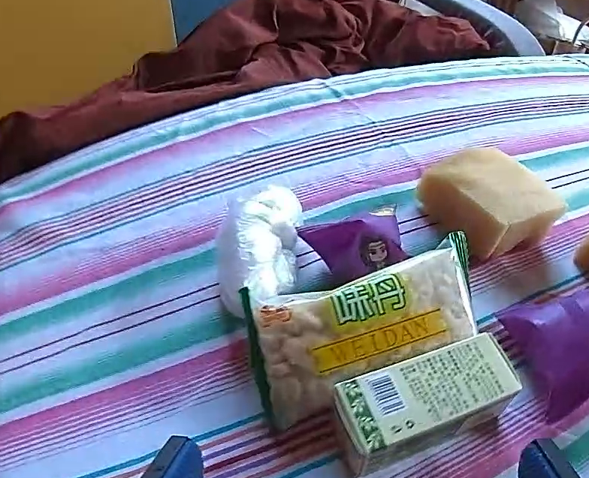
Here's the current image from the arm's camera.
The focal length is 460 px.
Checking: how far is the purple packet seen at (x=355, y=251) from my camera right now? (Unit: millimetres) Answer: 217 millimetres
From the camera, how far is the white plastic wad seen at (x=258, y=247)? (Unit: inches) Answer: 8.3 inches
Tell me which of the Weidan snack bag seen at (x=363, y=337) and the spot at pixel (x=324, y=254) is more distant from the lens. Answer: the spot at pixel (x=324, y=254)
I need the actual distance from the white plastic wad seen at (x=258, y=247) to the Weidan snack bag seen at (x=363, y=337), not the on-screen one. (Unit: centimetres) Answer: 6.5 centimetres
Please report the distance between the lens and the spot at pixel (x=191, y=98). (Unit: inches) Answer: 15.0 inches
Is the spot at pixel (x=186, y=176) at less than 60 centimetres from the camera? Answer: yes
